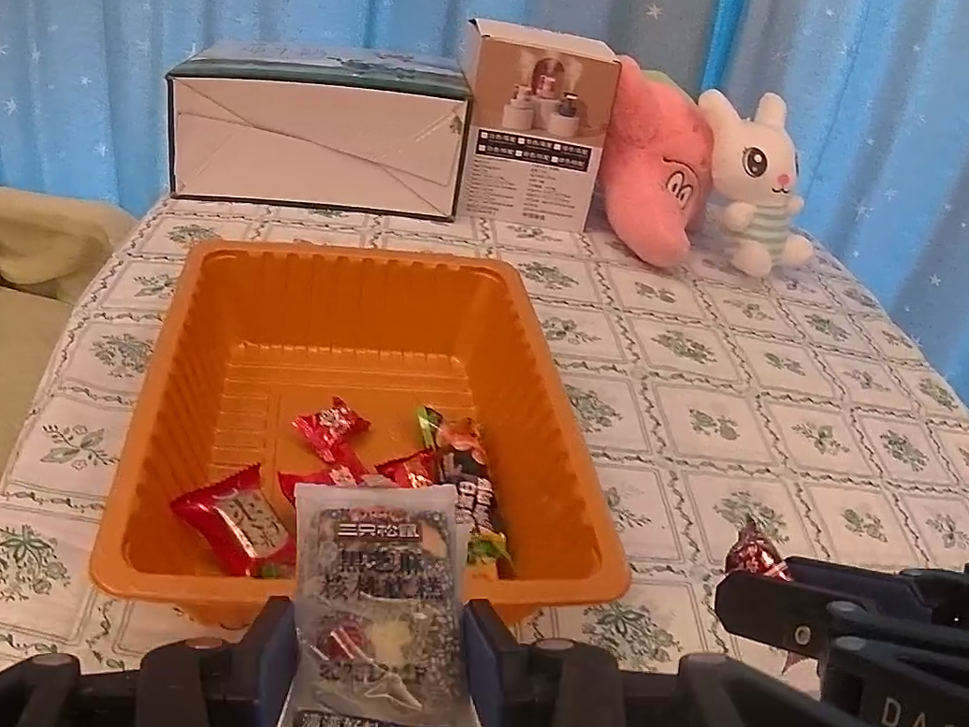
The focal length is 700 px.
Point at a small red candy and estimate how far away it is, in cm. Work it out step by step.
Pixel: (330, 428)
Edges: (309, 446), (349, 406)
Size in the image = sqrt((349 - 309)^2 + (446 - 406)^2) = 57 px
True size ≈ 3.3 cm
Depth = focal length * true size / size in the image = 700 * 3.3 / 57 = 40.5 cm
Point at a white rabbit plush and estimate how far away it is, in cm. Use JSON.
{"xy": [756, 167], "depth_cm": 57.2}
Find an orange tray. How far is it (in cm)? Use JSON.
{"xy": [267, 331], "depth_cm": 45.8}
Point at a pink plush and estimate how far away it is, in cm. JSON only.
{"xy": [658, 150], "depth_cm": 61.1}
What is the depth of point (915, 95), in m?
0.657
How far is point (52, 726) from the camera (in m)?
0.075
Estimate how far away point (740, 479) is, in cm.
41.4
